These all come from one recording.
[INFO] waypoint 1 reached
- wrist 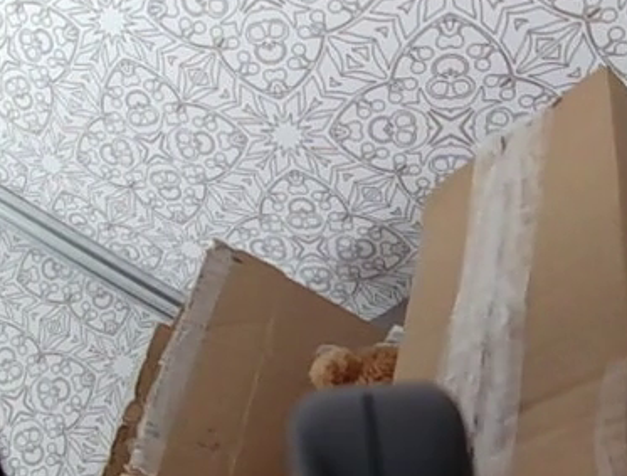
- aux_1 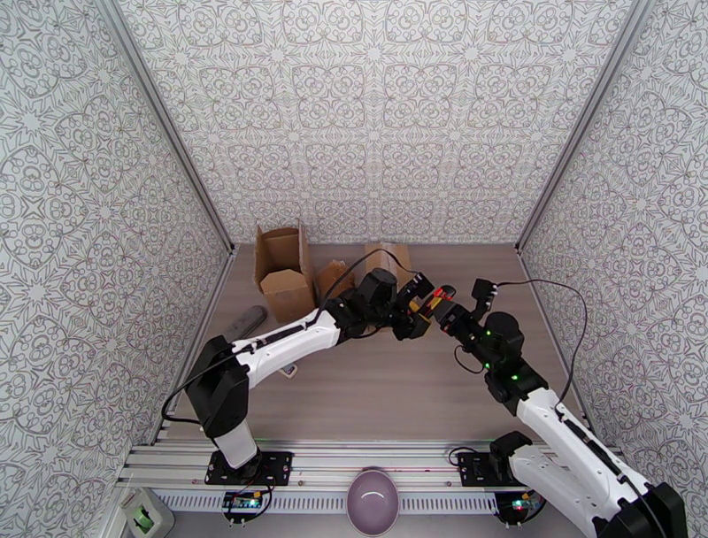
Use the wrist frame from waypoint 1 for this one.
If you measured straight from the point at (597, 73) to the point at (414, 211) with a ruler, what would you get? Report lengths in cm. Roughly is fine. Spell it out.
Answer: Thirty-nine centimetres.
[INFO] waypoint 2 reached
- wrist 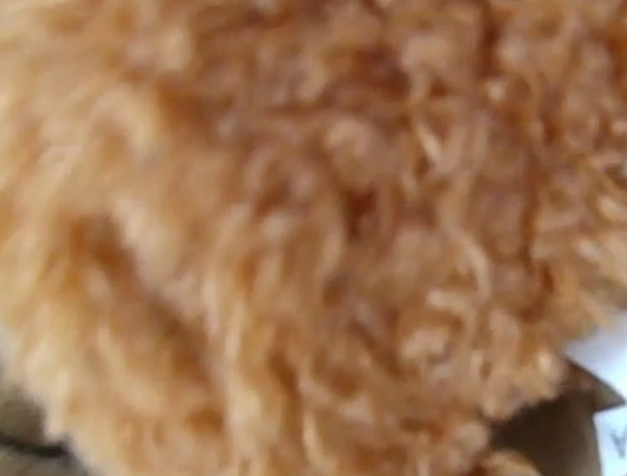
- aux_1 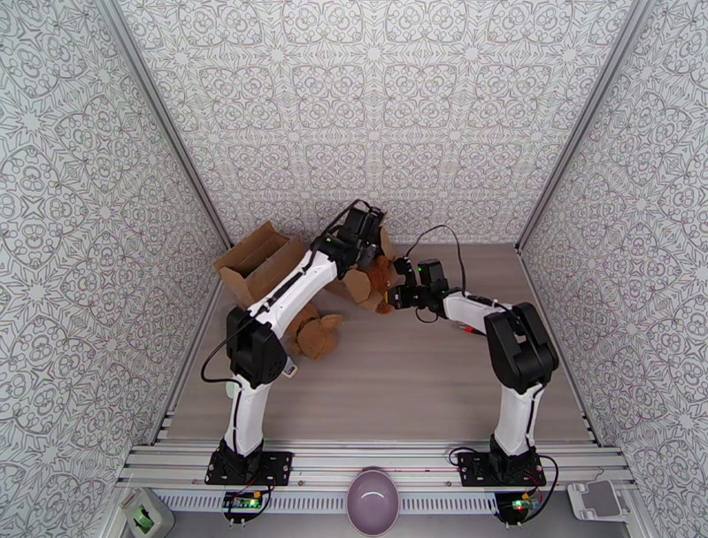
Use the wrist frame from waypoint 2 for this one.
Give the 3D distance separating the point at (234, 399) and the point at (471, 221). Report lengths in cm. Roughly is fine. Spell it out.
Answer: Three centimetres.
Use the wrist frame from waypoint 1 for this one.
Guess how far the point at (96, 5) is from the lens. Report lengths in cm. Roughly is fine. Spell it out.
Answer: Sixty-two centimetres.
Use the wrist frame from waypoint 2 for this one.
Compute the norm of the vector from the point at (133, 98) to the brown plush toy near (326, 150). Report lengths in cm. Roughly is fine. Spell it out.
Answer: Two centimetres.
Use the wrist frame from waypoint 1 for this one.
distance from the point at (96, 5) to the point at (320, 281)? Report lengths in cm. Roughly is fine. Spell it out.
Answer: Forty-one centimetres.
